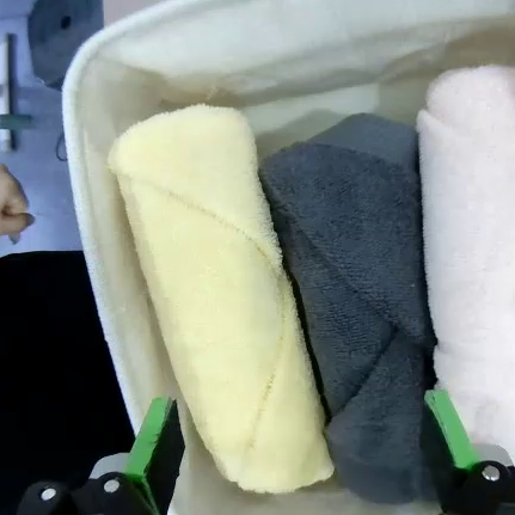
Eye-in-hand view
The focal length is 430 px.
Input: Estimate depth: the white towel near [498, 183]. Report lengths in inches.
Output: 6.0 inches
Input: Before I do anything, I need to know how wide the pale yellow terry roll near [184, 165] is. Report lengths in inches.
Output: 2.6 inches
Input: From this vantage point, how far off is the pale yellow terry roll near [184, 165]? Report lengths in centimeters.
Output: 17.8 centimeters
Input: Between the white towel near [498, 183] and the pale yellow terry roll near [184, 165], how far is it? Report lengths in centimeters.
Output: 13.0 centimeters
